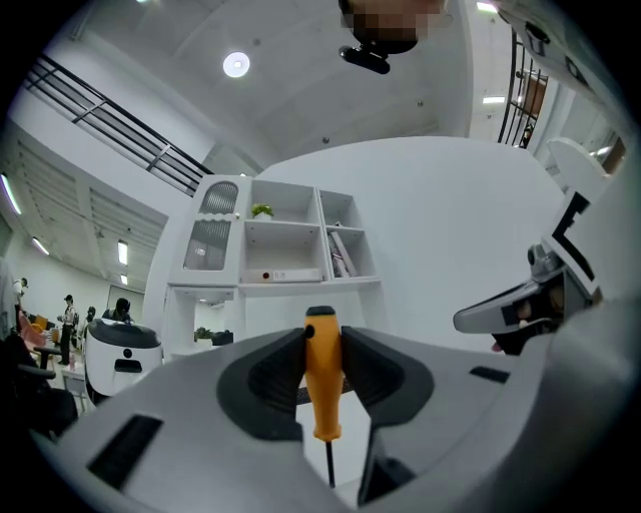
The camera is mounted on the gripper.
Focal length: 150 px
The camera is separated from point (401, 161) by 115.5 cm.
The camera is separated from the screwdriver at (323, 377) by 9.3 cm.
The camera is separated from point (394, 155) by 121.4 cm.
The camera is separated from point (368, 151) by 138.1 cm.
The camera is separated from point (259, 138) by 332.0 cm.
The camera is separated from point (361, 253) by 89.0 cm.
